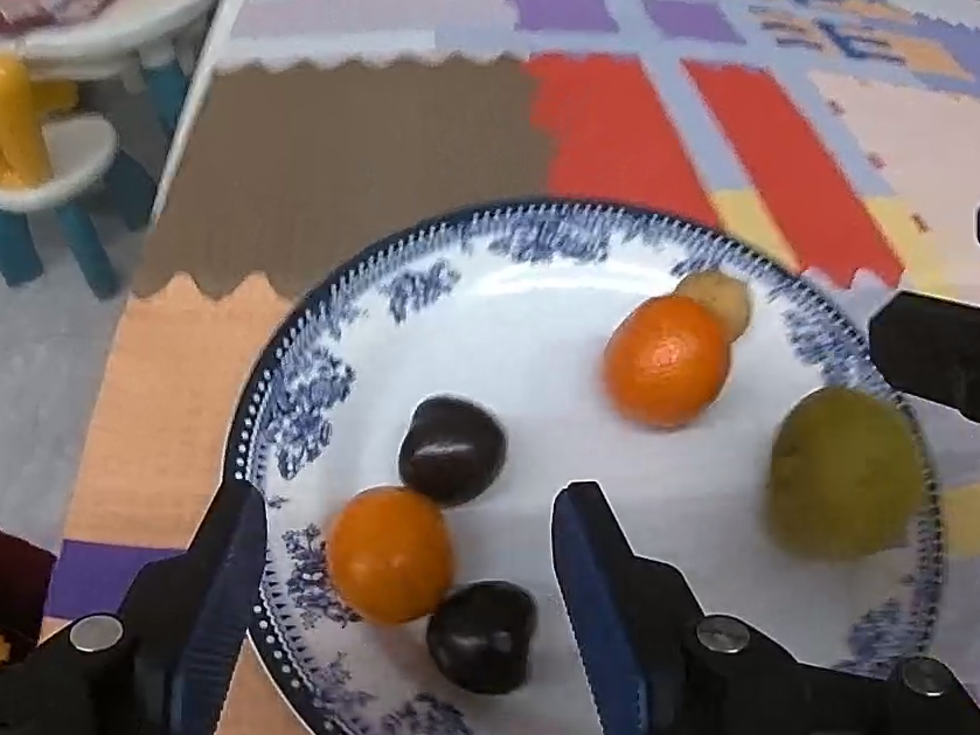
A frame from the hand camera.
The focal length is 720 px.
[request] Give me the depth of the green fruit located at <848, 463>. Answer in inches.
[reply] Roughly 6.0 inches.
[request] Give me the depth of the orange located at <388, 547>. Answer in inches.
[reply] Roughly 6.2 inches.
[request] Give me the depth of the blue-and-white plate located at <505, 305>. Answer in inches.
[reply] Roughly 9.6 inches.
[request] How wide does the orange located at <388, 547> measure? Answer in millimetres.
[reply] 29 millimetres or so.
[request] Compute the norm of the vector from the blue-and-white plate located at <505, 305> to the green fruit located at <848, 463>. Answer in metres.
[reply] Roughly 0.125 metres.
